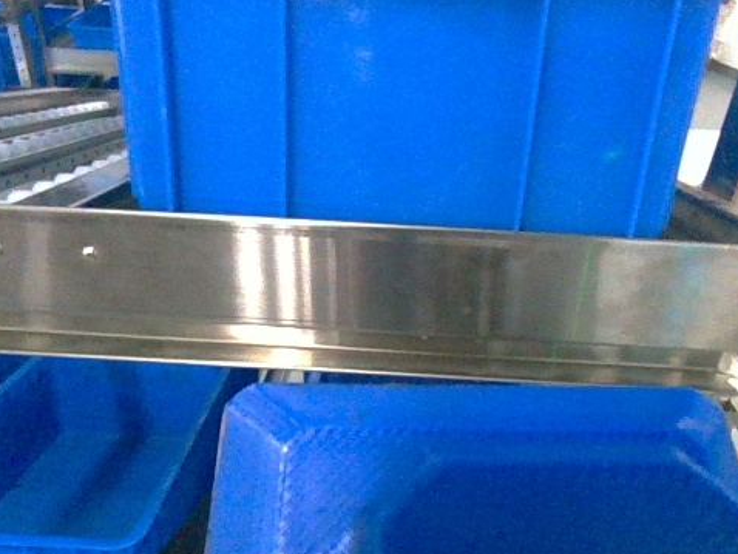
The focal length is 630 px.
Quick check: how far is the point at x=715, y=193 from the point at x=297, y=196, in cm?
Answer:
My estimate is 34.5 centimetres.
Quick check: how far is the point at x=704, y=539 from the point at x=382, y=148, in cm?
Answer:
My estimate is 30.5 centimetres.
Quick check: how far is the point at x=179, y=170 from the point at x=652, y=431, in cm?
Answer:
My estimate is 33.4 centimetres.
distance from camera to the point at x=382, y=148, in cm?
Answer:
The depth is 35.2 centimetres.
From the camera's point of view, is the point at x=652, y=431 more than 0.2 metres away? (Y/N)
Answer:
N
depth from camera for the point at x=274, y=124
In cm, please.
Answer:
Its depth is about 35.0 centimetres.
